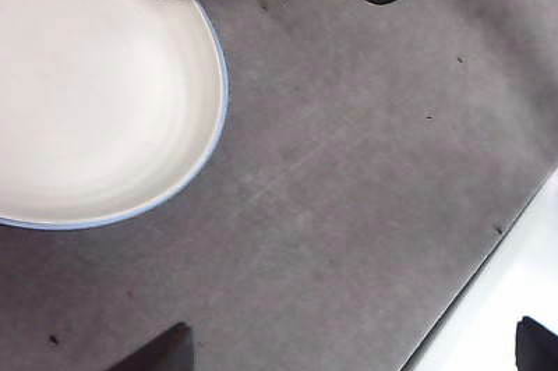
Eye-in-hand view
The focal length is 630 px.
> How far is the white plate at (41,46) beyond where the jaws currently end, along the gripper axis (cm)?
about 25.2 cm
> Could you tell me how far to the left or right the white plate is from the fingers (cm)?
left 17.6 cm
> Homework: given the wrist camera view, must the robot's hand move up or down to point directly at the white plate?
up
